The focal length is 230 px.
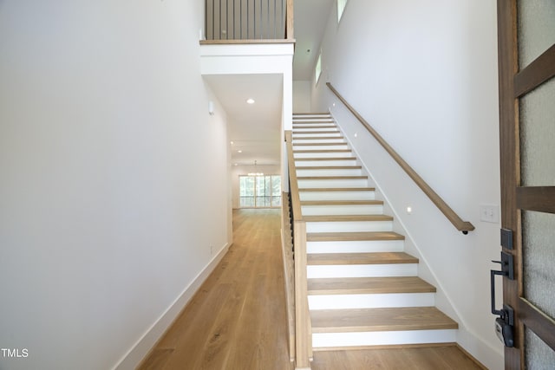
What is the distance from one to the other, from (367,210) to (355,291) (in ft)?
4.20

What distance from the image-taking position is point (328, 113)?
600 centimetres

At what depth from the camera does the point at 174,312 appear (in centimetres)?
212

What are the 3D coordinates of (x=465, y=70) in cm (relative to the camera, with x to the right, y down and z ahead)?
(131, -80, 160)

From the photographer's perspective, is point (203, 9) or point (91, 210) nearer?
point (91, 210)

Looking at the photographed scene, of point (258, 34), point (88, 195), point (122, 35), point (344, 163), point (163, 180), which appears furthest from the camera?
point (258, 34)

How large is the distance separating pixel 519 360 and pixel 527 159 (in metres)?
0.70

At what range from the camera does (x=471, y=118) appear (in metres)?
1.56

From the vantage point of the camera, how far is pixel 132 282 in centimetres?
152

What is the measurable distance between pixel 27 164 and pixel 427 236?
262 centimetres

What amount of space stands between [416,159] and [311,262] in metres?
1.42

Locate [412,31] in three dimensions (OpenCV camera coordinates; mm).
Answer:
(1353, -1540, 2295)

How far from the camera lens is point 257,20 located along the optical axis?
561 cm

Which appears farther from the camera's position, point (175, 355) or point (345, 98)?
point (345, 98)

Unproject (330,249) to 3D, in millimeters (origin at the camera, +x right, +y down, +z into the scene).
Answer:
(556, 668, 2383)

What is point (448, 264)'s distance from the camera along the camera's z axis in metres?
1.78

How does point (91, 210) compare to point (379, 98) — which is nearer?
point (91, 210)

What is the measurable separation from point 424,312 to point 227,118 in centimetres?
440

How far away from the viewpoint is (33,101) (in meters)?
0.91

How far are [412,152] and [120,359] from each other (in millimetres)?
2839

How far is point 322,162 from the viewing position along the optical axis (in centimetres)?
390

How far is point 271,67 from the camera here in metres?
3.06

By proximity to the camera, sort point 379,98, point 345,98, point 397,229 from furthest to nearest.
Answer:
point 345,98 → point 379,98 → point 397,229
